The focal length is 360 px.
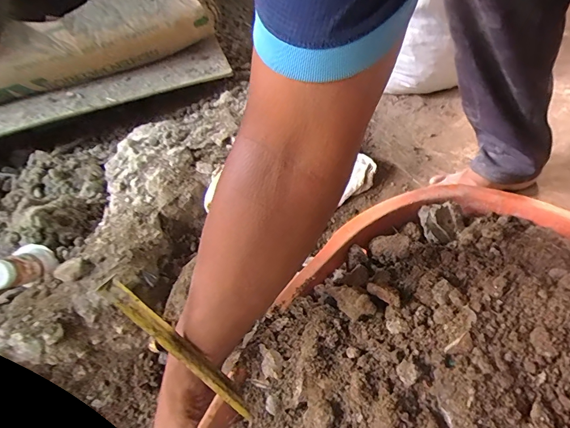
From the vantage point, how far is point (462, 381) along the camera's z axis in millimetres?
249

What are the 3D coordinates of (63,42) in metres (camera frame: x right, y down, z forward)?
(-0.443, -0.347, 0.778)

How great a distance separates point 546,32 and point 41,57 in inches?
35.12

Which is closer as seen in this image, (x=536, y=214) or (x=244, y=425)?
(x=244, y=425)

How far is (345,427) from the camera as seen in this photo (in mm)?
285

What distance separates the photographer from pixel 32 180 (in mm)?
731

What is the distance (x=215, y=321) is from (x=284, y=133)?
0.174 meters

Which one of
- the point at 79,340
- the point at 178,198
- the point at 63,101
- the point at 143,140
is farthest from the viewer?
the point at 63,101

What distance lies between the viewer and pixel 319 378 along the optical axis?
0.308 meters

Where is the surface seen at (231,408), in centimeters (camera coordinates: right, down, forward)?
(-4.7, 17.6, 33.0)

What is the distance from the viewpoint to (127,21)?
0.793 metres

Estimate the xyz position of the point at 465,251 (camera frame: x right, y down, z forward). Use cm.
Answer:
(19.5, 4.1, 36.6)

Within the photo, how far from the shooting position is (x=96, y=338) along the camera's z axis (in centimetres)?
48.8

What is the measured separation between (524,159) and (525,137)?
0.157ft

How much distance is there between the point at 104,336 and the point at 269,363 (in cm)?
26.7

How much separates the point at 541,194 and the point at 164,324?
64.9cm

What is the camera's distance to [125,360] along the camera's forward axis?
49.9 centimetres

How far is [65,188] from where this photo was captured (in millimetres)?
710

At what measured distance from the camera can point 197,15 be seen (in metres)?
0.819

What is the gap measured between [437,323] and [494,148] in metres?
0.389

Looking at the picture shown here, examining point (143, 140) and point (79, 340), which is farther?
point (143, 140)

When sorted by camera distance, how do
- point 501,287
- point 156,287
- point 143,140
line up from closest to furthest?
point 501,287 < point 156,287 < point 143,140

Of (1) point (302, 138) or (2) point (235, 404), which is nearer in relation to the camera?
(1) point (302, 138)
